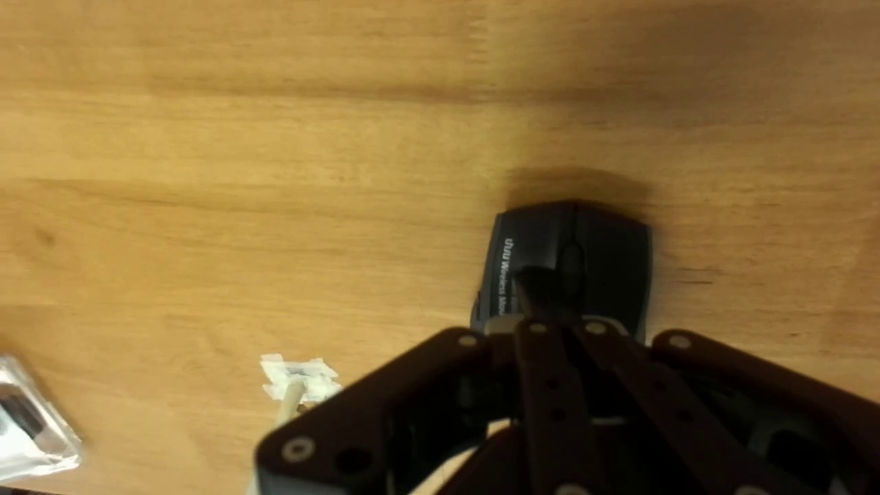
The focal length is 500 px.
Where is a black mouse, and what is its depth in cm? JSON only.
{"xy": [617, 268], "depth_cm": 16.7}
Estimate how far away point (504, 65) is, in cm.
15.9
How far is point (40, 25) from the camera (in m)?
0.177
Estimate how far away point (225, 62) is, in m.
0.173
